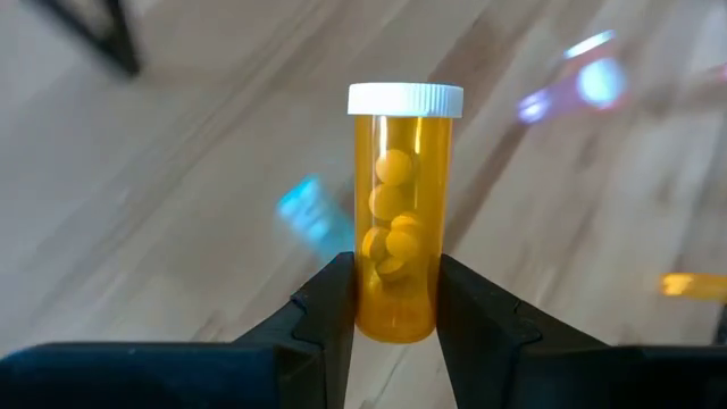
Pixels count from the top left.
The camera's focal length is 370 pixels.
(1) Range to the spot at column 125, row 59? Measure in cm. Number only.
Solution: 17.6
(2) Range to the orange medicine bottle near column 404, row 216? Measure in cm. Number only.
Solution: 8.9
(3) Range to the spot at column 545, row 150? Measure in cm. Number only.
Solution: 29.5
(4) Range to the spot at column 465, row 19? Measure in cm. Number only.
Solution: 26.9
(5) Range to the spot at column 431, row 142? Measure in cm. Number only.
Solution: 8.6
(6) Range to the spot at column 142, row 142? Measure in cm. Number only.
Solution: 17.7
